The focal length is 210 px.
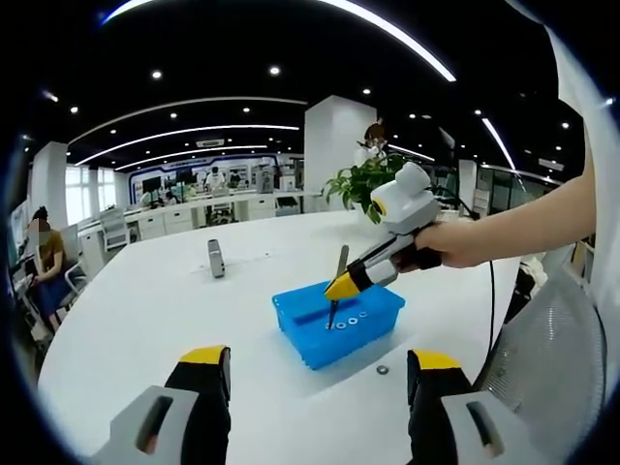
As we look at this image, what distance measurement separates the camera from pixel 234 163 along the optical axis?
4.735m

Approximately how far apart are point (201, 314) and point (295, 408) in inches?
9.69

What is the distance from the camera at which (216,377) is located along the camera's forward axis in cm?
6.8

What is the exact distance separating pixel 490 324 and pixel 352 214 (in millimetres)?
1041

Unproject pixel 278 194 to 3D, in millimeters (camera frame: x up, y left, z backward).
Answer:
(841, 645, -2902)

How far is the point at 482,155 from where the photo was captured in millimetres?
3651

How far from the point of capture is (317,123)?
3075 mm

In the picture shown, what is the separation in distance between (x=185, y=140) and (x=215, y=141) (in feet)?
2.967

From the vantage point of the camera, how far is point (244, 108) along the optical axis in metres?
3.353

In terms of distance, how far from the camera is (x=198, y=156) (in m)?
4.340

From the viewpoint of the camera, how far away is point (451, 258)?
0.707ft

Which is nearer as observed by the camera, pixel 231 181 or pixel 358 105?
pixel 358 105

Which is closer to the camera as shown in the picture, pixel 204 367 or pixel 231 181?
pixel 204 367

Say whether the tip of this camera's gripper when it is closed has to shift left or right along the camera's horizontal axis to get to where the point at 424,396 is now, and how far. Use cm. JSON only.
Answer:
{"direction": "right", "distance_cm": 3.8}

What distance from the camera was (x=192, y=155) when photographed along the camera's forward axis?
14.006 ft

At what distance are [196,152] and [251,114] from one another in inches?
74.57

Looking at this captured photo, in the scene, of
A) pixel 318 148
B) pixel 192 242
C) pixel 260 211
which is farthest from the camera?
pixel 318 148

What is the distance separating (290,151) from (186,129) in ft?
9.309

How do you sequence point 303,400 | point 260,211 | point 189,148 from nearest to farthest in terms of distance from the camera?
point 303,400 → point 260,211 → point 189,148

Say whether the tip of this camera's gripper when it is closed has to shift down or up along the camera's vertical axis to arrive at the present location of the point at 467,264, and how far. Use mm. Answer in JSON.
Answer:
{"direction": "up", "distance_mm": 41}

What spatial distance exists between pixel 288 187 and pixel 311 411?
11.674ft

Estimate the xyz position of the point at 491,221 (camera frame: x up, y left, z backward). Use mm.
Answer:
(34, -196, -175)

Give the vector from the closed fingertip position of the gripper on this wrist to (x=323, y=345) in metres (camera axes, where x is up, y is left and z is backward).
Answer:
(-0.046, 0.002, -0.095)

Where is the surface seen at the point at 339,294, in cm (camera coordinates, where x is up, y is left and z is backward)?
(-5.4, -2.2, -25.1)

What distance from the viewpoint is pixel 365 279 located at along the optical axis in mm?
236

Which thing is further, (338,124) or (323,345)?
(338,124)

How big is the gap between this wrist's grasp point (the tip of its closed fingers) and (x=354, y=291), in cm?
13.3
